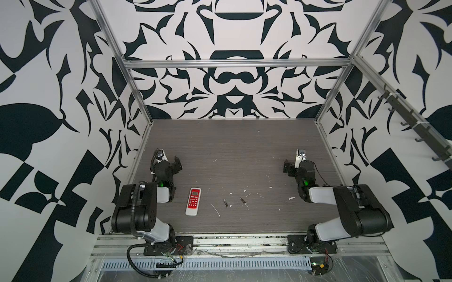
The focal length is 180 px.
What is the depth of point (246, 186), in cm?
92.4
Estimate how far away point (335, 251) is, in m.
0.737
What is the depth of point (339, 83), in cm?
102.6
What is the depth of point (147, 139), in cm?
117.6
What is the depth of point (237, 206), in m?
0.864
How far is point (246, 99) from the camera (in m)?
1.152
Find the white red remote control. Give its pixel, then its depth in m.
(193, 199), 0.865 m
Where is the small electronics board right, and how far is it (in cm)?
(320, 266), 71.6 cm
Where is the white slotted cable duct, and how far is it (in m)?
(246, 262), 0.721 m
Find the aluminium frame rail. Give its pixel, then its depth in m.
(195, 61), 0.953 m
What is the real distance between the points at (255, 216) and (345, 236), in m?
0.394
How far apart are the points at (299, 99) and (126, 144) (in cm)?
108.3
